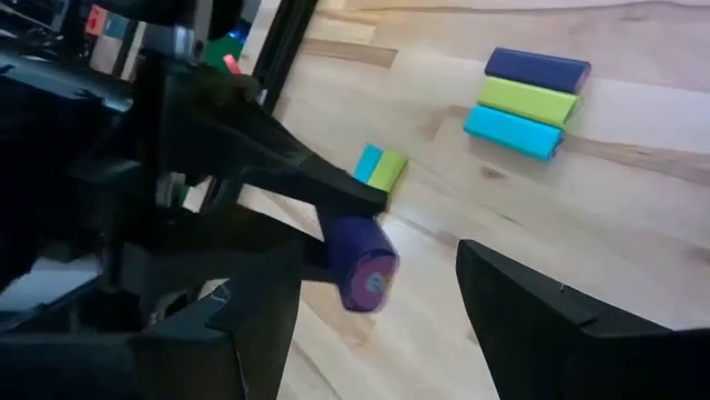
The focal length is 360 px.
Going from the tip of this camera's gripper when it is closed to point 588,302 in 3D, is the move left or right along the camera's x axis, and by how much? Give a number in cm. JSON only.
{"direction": "right", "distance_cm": 3.4}

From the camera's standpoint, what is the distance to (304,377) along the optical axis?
400 mm

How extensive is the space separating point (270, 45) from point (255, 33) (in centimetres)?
10.4

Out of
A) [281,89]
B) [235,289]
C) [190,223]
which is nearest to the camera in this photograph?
[235,289]

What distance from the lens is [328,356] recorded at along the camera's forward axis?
0.382 metres

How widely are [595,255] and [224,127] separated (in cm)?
24.7

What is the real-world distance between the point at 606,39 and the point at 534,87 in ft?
0.186

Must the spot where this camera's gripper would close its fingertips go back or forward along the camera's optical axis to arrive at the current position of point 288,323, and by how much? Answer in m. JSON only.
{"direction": "back", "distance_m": 0.019}

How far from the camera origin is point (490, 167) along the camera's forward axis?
302 mm

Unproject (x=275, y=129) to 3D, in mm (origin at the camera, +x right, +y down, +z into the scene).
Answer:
(-30, -26, 138)

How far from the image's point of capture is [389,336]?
1.102 feet

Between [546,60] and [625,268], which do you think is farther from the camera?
[546,60]

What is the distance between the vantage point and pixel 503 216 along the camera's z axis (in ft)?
0.944

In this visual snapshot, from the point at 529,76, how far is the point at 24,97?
301mm

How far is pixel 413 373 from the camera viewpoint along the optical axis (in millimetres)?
312

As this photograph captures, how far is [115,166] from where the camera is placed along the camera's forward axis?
0.391 feet

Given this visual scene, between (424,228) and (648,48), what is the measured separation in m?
0.208

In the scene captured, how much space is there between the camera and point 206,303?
0.067m

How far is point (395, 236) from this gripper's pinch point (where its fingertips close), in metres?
0.248

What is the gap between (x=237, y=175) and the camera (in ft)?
0.389

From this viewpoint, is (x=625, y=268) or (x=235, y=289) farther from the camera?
(x=625, y=268)

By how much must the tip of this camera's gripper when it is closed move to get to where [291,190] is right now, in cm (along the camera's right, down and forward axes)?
(-3.1, -2.1, 1.2)

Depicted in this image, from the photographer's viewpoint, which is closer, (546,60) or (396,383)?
(546,60)

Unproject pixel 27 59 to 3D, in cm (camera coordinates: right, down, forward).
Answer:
(-11.2, -4.8, 12.3)

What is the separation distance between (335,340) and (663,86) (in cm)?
34.8

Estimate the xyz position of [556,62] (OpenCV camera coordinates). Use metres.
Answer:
(0.153, -0.102, 0.269)

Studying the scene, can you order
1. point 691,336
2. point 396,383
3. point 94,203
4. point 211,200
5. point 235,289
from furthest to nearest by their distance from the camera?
point 211,200
point 396,383
point 94,203
point 235,289
point 691,336
